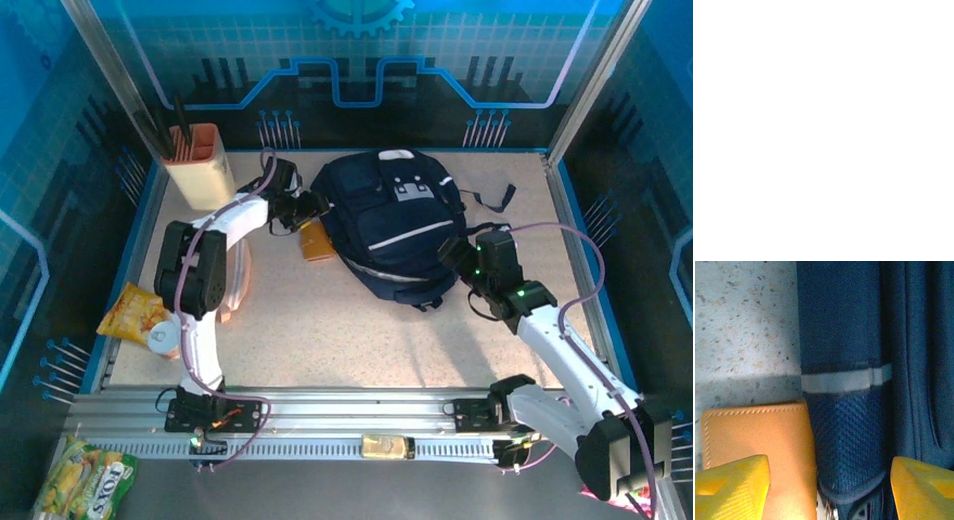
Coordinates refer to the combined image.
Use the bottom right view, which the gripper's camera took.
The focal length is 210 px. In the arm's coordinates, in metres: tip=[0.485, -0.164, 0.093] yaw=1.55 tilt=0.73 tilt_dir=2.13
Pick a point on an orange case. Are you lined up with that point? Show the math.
Orange case: pixel (757, 433)
Spot straight below the gripper: (780, 436)
Offset right in the image ≈ -0.014 m
Offset up in the image ≈ 0.004 m
Image right, in the arm's axes = (cos(yaw), sin(yaw)) = (cos(1.55), sin(1.55)) = (0.021, 1.000)
Image up, in the arm's axes = (-sin(yaw), cos(yaw)) = (-1.000, 0.021)
Move = offset right × image right + offset up × image up = -0.014 × (0.021, 1.000) + 0.004 × (-1.000, 0.021) = (-0.004, -0.014) m
Target = tip + move = (0.485, -0.164) + (-0.004, -0.014) = (0.481, -0.178) m
Length of the move = √((-0.004)² + (-0.014)²) = 0.015 m
Lined up (within 0.02 m)? 0.015 < 0.02, so yes
